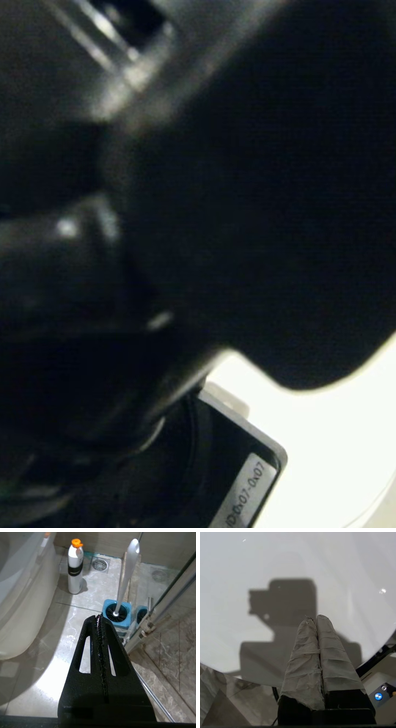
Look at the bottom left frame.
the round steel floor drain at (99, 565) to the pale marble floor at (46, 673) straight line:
23.1 inches
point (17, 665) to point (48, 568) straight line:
15.3 inches
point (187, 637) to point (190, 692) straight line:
8.7 inches
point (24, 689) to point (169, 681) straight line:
20.9 inches
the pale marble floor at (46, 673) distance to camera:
25.5 inches
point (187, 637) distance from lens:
29.8 inches
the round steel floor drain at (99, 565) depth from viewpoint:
35.2 inches
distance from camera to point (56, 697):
24.3 inches
